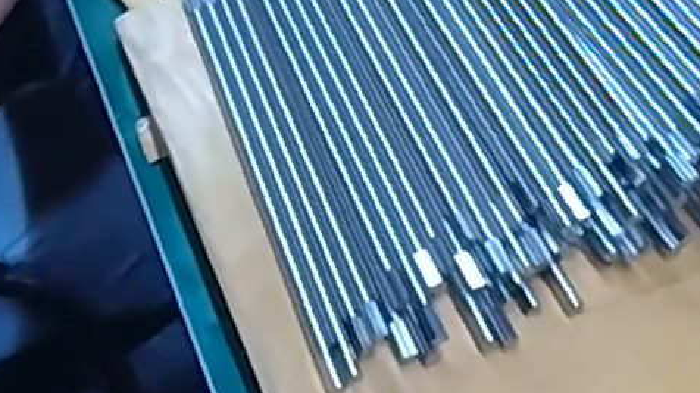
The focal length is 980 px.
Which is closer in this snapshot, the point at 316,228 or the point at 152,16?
the point at 316,228

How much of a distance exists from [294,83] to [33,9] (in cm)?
38.1

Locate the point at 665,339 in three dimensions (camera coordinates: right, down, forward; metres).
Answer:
(0.128, 0.058, 0.408)

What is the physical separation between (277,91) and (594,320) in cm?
18.2

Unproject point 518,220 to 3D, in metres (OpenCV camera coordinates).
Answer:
(0.071, 0.010, 0.422)

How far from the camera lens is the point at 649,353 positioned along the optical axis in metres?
0.402

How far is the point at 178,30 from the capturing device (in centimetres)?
49.5

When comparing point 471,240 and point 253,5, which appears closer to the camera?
point 471,240

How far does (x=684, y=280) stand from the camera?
42.6 cm

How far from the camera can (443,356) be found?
15.91 inches

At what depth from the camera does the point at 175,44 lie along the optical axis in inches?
19.26

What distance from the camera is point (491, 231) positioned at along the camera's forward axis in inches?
16.56

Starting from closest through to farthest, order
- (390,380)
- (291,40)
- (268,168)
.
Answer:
(390,380), (268,168), (291,40)

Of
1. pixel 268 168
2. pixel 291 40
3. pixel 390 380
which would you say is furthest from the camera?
pixel 291 40

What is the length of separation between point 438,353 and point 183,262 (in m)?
0.118

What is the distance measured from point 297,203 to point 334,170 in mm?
26

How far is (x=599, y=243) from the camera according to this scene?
1.388 feet

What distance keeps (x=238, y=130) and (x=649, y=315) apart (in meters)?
0.199

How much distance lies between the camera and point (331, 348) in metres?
0.402

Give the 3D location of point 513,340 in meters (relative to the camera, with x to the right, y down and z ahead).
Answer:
(0.067, 0.059, 0.406)

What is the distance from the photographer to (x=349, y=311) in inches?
16.20

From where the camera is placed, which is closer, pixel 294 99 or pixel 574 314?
pixel 574 314
